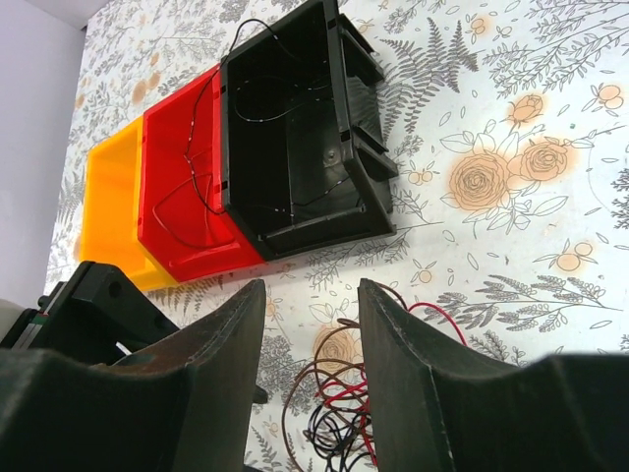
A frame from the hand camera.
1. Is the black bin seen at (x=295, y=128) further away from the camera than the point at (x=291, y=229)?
yes
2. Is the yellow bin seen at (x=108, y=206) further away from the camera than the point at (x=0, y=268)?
no
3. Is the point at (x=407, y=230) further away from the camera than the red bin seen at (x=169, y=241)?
no
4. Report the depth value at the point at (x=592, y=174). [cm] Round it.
23
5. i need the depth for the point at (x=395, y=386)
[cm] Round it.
8
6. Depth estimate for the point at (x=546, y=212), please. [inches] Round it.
10
